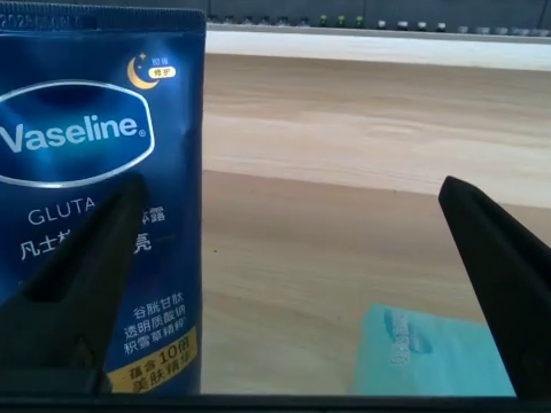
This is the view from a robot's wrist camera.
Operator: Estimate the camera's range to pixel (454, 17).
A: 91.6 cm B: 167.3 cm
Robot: B: 167.3 cm
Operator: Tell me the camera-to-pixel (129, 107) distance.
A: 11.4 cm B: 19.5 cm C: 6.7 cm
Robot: A: 11.4 cm
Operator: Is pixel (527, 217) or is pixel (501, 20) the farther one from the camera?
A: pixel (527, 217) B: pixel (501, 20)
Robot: B: pixel (501, 20)
